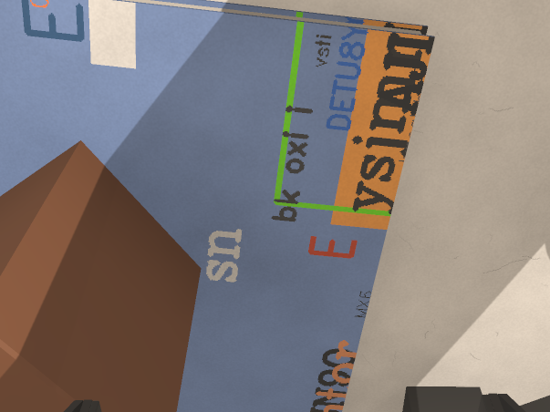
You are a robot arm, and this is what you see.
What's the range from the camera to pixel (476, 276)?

About 23.0 centimeters

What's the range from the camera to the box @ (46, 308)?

About 14.2 centimeters

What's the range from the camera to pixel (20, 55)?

About 17.6 centimeters

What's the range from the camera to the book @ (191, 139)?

About 19.0 centimeters

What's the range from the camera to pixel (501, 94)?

About 19.3 centimeters

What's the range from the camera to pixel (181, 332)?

About 18.4 centimeters

